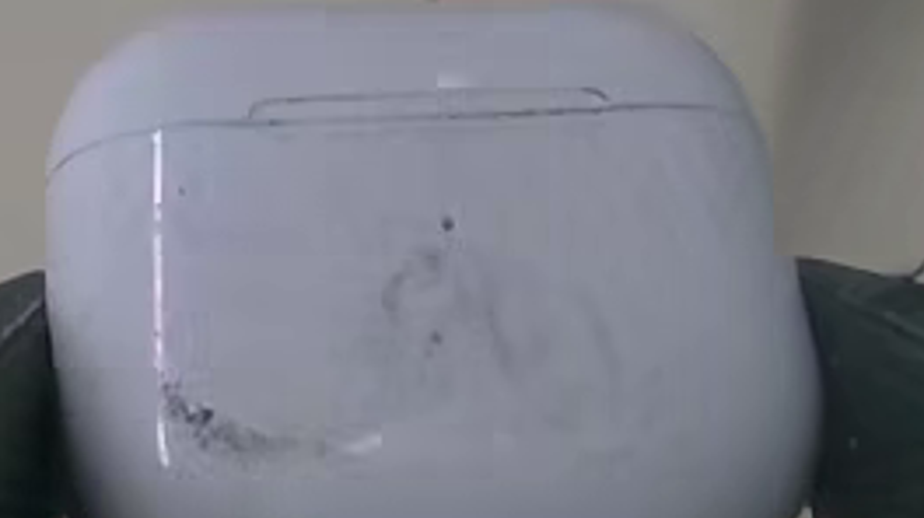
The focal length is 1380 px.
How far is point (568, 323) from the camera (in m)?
0.084
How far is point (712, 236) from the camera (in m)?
0.088
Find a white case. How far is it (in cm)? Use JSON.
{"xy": [435, 306], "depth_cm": 8.3}
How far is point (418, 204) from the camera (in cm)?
8.6
